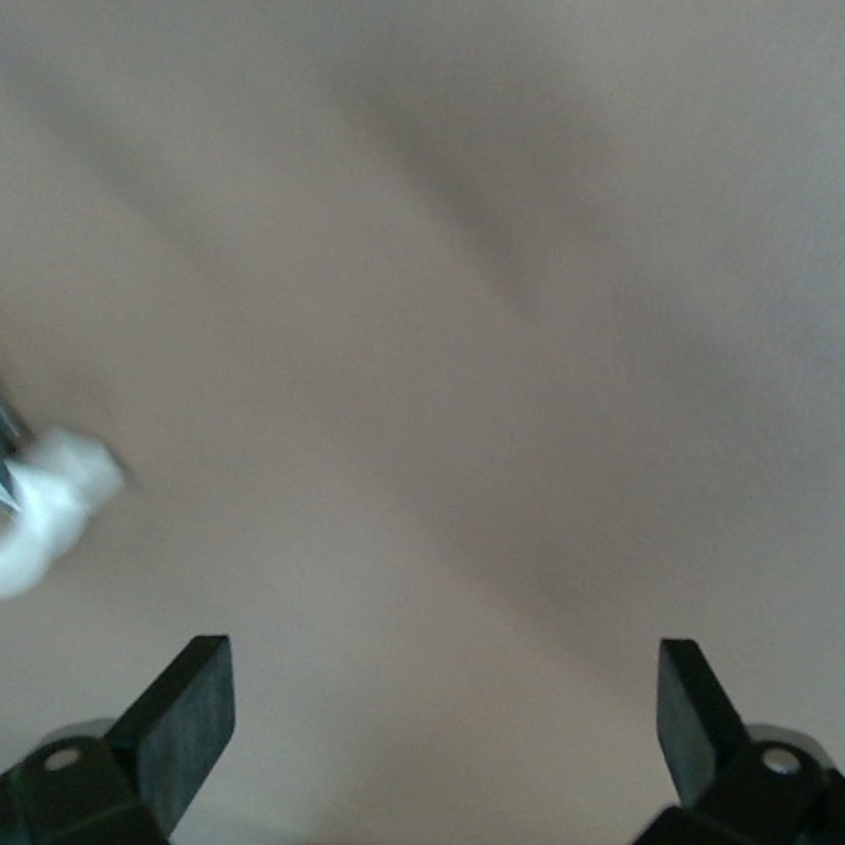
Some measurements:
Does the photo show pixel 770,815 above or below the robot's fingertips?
below
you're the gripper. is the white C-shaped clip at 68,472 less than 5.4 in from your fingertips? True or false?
false
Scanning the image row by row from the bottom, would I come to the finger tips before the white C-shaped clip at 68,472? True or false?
true
